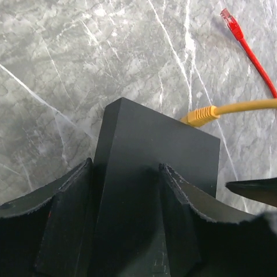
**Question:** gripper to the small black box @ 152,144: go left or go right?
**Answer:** Confirmed: right.

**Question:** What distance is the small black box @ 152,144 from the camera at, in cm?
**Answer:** Estimated at 15 cm.

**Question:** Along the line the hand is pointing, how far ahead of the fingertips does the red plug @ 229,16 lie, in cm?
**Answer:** Estimated 20 cm.

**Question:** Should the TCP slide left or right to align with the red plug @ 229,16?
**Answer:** Right, as far as I can tell.

